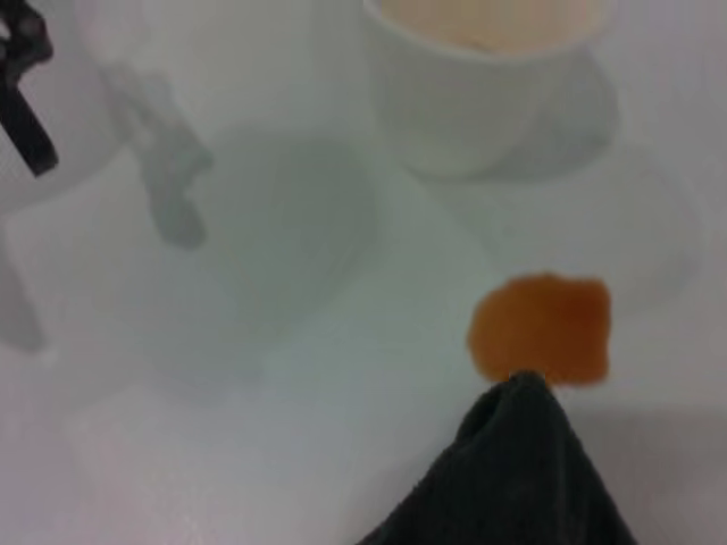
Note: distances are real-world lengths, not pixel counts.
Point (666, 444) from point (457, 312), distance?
78mm
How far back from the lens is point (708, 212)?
246mm
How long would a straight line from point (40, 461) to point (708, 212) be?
240mm
